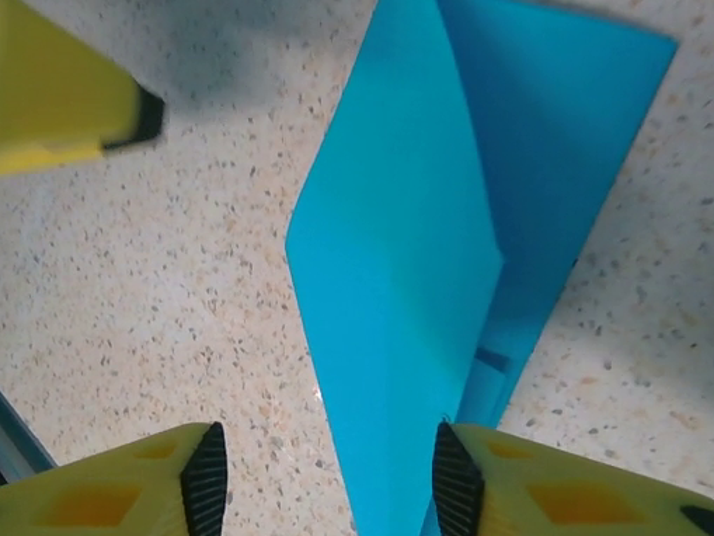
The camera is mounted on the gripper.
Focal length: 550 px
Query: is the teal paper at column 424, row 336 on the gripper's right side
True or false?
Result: True
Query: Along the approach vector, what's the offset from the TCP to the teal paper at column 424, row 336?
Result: 0.073 metres or so.
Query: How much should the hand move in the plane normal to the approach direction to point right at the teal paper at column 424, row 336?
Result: It's 0.030 metres to the right and 0.028 metres down in the gripper's frame.
